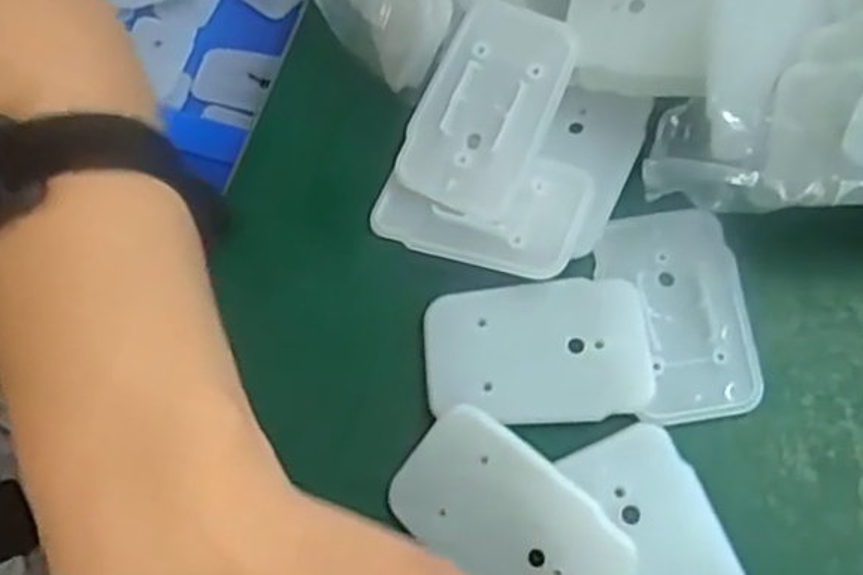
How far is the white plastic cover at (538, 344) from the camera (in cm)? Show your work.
Endpoints: (424, 361), (650, 345)
Real size ~ 7.1 cm
Size in pixels = sqrt((650 - 424)**2 + (361 - 345)**2) = 227 px
Focal length ~ 910 px
Distance from the camera = focal length * real size / size in pixels = 910 * 7.1 / 227 = 28.5 cm
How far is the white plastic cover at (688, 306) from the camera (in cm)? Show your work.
Endpoints: (652, 214), (700, 423)
Real size ~ 6.8 cm
Size in pixels = sqrt((700 - 652)**2 + (423 - 214)**2) = 214 px
Distance from the camera = focal length * real size / size in pixels = 910 * 6.8 / 214 = 28.9 cm
